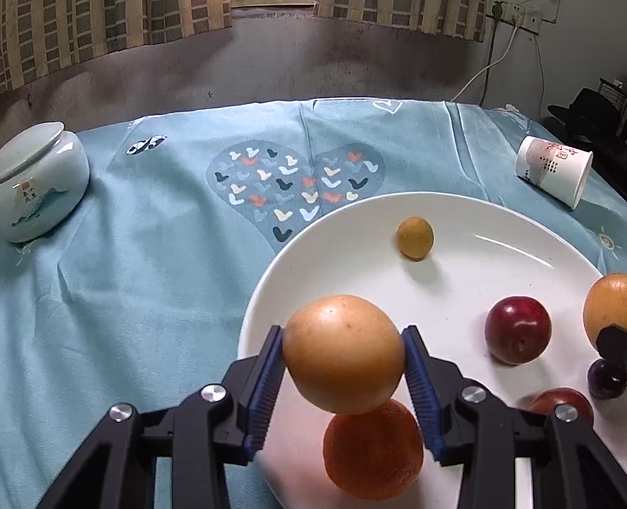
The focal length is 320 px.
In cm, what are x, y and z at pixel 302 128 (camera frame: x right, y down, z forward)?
(-1.4, -14.1, 34.1)

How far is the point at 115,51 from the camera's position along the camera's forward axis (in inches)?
21.24

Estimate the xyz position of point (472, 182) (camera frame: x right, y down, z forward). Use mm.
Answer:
(164, -75, 300)

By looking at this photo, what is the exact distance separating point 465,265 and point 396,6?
0.674m

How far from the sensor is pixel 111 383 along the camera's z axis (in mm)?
150

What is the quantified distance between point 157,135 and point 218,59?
0.556m

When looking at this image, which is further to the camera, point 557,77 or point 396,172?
point 557,77

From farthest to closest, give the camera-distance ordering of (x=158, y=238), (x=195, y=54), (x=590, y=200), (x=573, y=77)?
(x=573, y=77)
(x=195, y=54)
(x=590, y=200)
(x=158, y=238)

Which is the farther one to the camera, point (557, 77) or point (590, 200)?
point (557, 77)

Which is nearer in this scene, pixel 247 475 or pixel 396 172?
pixel 247 475

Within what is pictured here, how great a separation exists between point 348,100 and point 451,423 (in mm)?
434

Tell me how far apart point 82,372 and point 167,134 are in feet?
0.933

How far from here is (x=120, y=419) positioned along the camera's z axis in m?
0.065

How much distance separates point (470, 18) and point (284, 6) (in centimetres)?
48.2

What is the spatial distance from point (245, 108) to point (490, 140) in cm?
33.8

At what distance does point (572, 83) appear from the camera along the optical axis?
0.799 metres

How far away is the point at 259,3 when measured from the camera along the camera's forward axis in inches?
24.91

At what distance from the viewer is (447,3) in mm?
558

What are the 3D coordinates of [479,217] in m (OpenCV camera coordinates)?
(0.128, -0.029, 0.224)

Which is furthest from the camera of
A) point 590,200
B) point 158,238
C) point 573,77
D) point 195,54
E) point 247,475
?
point 573,77

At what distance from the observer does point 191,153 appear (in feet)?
0.999

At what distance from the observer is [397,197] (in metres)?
0.224

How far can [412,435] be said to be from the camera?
0.103 m
